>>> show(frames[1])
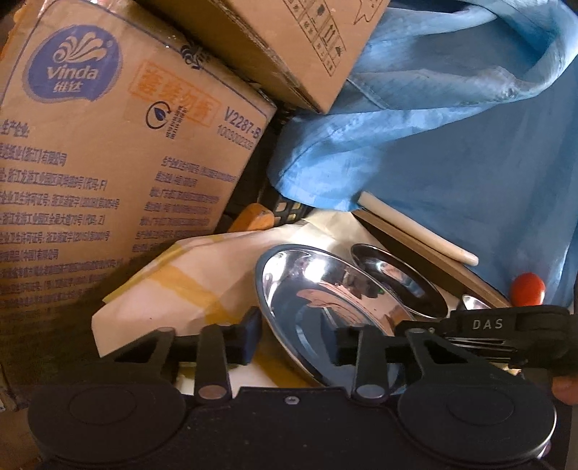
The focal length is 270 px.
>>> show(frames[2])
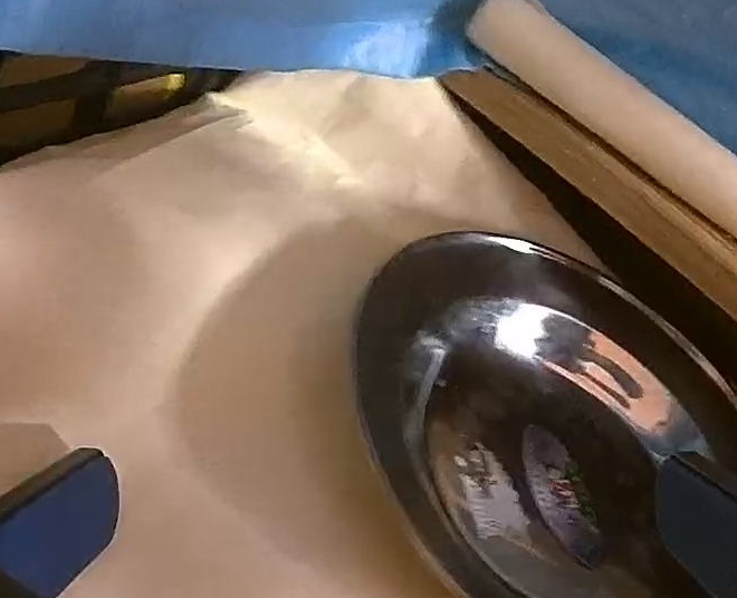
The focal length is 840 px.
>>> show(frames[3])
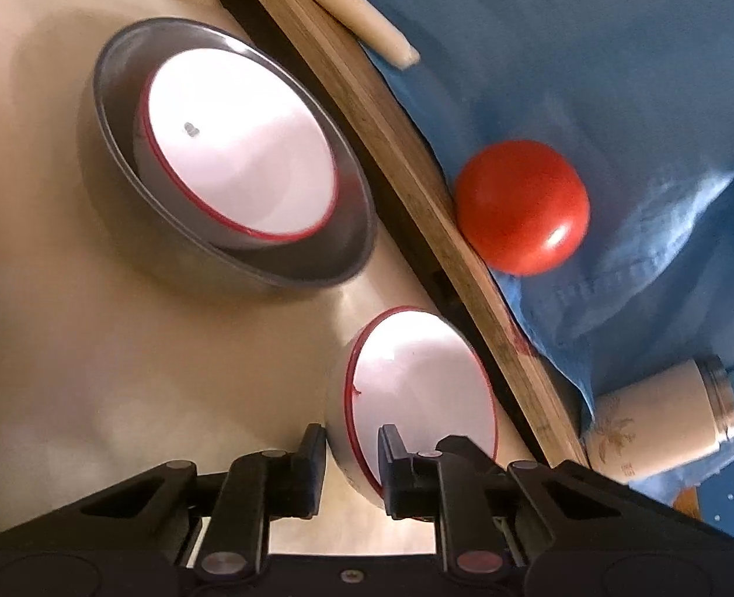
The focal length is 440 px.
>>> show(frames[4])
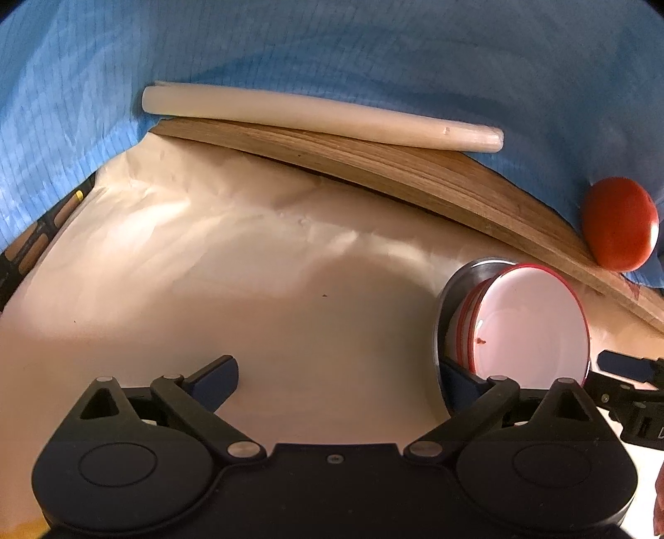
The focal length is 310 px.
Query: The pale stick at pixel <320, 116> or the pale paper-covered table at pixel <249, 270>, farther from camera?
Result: pale paper-covered table
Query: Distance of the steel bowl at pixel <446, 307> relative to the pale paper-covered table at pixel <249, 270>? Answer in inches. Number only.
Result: 4.7
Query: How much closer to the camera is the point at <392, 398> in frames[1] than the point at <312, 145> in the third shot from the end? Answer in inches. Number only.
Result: 8.5
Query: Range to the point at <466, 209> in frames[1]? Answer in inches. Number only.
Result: 14.9
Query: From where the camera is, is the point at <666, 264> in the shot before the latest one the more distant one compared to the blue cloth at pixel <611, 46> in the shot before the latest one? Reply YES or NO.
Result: YES.
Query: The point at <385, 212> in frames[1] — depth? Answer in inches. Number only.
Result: 14.9
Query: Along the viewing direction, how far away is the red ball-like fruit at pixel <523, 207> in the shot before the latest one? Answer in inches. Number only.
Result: 7.6
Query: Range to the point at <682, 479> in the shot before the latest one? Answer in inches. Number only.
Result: 10.2
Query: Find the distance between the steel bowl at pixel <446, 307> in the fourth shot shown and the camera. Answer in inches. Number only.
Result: 5.7
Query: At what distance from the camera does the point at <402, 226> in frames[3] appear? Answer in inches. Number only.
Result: 9.6
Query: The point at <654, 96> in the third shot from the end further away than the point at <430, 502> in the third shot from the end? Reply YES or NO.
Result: YES.
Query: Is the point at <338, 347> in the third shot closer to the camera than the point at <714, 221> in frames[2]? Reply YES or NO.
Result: YES.
